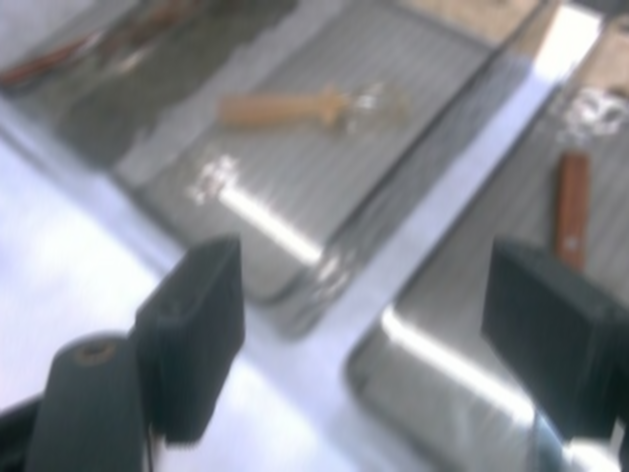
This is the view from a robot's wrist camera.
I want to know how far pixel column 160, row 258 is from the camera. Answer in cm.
In this image, the depth of pixel column 160, row 258 is roughly 26 centimeters.
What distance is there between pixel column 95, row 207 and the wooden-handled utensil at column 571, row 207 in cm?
Straight-line distance, pixel column 95, row 207 to the wooden-handled utensil at column 571, row 207: 29 centimeters.
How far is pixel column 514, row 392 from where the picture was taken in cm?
Pixel column 514, row 392 sits 21 centimeters from the camera.
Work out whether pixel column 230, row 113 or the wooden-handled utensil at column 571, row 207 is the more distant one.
Comparing how far pixel column 230, row 113 and the wooden-handled utensil at column 571, row 207 are from the camera, the farther is pixel column 230, row 113.
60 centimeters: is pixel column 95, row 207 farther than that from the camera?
no
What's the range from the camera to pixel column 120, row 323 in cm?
The z-distance from the camera to pixel column 120, row 323 is 25 centimeters.
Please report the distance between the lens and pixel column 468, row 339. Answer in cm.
Pixel column 468, row 339 has a depth from the camera of 22 centimeters.
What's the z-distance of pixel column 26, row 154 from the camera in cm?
The picture puts pixel column 26, row 154 at a depth of 31 centimeters.
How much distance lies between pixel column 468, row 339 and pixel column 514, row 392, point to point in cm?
distance from pixel column 468, row 339 to pixel column 514, row 392 is roughly 3 centimeters
